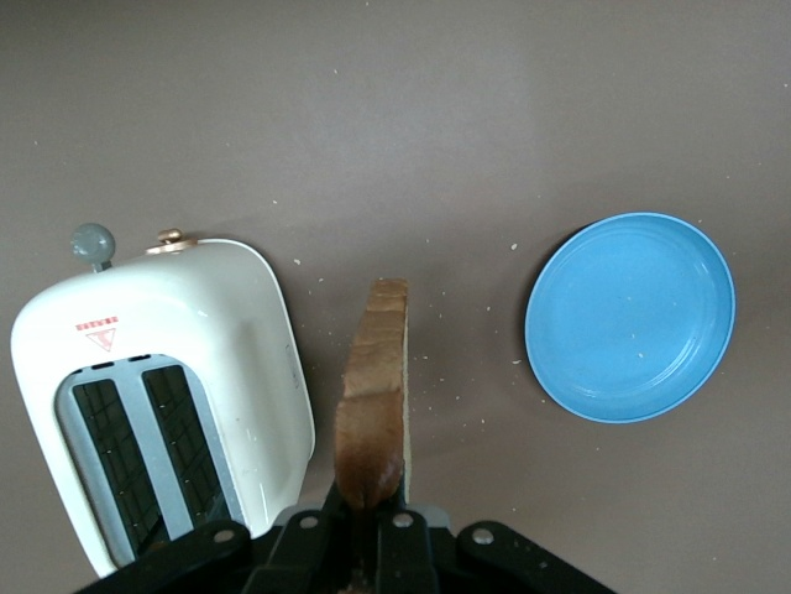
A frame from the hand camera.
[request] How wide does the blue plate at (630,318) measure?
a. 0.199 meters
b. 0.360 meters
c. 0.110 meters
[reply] a
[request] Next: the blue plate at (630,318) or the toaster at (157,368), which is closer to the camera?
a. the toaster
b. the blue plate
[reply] a
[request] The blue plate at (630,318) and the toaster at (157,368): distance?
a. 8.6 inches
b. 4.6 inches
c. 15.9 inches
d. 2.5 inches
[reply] c
